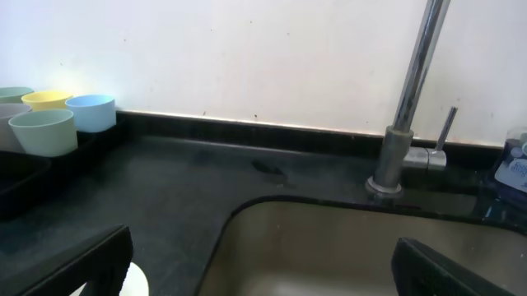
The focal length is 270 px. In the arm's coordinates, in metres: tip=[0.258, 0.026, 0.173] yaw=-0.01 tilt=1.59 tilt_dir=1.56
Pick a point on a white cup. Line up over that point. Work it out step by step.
White cup: pixel (136, 282)
Where the gripper would land: below the image
Gap right in the image ≈ -0.122 m
Gap up in the image ≈ 0.097 m
Image right, in the arm's axes = (cos(yaw), sin(yaw)) = (cos(-0.01), sin(-0.01)) = (1.000, -0.010)
Image up, in the arm's axes = (-sin(yaw), cos(yaw)) = (0.010, 1.000)
Move = gap right × image right + gap up × image up = -0.122 × (1.000, -0.010) + 0.097 × (0.010, 1.000) = (-0.121, 0.098) m
Target = tip + move = (0.258, 0.026) + (-0.121, 0.098) = (0.137, 0.124) m
Distance to move = √((-0.121)² + 0.098²) = 0.156 m
Already lined up (within 0.02 m)? 0.156 ≥ 0.02, so no
